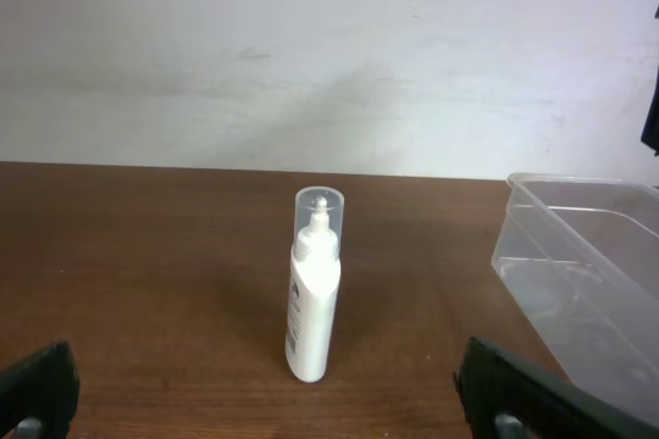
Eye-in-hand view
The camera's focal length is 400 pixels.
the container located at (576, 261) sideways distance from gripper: 8.9in right
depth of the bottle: 9.6in
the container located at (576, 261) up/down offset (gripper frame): 3.2in down
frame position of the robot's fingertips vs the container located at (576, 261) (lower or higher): Lower
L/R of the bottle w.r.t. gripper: Right
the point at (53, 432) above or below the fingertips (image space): Below
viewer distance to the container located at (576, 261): 11.4in
